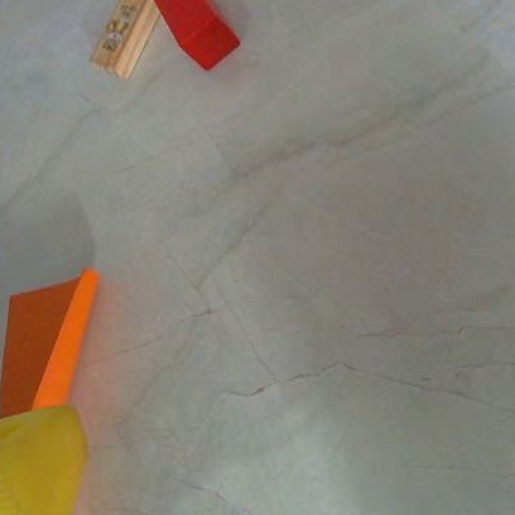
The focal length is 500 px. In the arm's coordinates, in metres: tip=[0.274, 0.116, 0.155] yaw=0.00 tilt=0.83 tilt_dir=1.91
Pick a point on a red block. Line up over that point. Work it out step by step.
Red block: pixel (195, 15)
Spot straight below the gripper: (437, 414)
Gap right in the picture ≈ -0.123 m
Gap up in the picture ≈ 0.229 m
Picture right, in the arm's axes = (cos(yaw), sin(yaw)) = (cos(0.00), sin(0.00)) = (1.000, 0.000)
Picture up, in the arm's axes = (-sin(yaw), cos(yaw)) = (0.000, 1.000)
Move = gap right · picture right + gap up · picture up = -0.123 · (1.000, 0.000) + 0.229 · (0.000, 1.000) = (-0.123, 0.229) m
Target = tip + move = (0.274, 0.116) + (-0.123, 0.229) = (0.151, 0.345) m
Length of the move = √((-0.123)² + 0.229²) = 0.260 m
Lined up before the move (within 0.02 m)? 0.260 ≥ 0.02, so no
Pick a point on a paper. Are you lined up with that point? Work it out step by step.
Paper: pixel (44, 343)
Spot straight below the gripper: (437, 414)
Gap right in the picture ≈ -0.224 m
Gap up in the picture ≈ 0.039 m
Picture right, in the arm's axes = (cos(yaw), sin(yaw)) = (cos(0.00), sin(0.00)) = (1.000, 0.000)
Picture up, in the arm's axes = (-sin(yaw), cos(yaw)) = (0.000, 1.000)
Move = gap right · picture right + gap up · picture up = -0.224 · (1.000, 0.000) + 0.039 · (0.000, 1.000) = (-0.224, 0.039) m
Target = tip + move = (0.274, 0.116) + (-0.224, 0.039) = (0.050, 0.155) m
Length of the move = √((-0.224)² + 0.039²) = 0.227 m
Lined up (within 0.02 m)? 0.227 ≥ 0.02, so no
